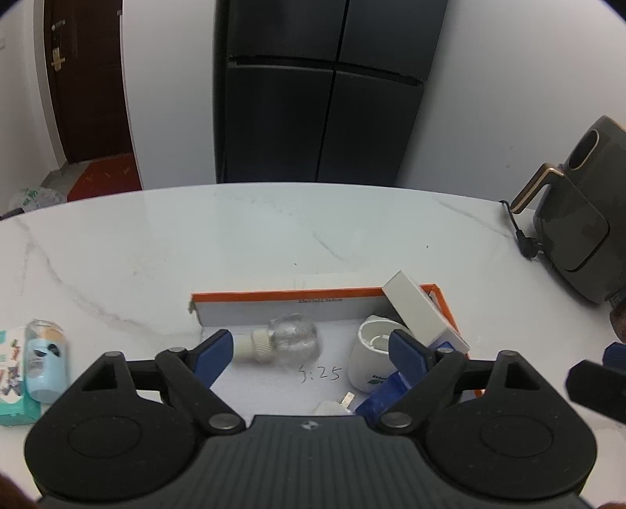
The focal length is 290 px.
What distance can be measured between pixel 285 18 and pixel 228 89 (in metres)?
0.345

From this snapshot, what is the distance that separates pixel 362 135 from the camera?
1.159 meters

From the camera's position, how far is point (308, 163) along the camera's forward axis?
48.49 inches

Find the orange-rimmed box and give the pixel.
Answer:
[274, 298]

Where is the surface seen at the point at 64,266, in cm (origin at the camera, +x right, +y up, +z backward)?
(-31.8, 0.2, -27.5)

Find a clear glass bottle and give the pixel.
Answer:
(290, 343)

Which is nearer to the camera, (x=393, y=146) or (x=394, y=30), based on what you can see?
(x=394, y=30)

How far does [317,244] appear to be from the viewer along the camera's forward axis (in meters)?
0.358

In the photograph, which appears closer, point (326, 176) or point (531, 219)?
point (531, 219)

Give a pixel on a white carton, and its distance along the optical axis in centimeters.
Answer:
(419,313), 21.3 centimeters

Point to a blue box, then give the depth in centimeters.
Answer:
[380,399], 17.7 centimeters

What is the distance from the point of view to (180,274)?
0.978 feet

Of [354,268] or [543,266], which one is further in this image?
[543,266]

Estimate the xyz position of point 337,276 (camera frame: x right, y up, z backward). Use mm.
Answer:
(29, -9, -327)

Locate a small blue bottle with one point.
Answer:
(43, 364)

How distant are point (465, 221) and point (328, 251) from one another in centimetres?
26.7

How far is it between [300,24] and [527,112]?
31.90 inches

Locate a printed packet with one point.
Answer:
(12, 388)

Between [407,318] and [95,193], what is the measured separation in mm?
1952

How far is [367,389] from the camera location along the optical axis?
0.223 meters

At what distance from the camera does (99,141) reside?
1603 mm

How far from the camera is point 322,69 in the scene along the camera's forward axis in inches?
35.97

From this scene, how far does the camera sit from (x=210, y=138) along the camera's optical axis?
1027mm
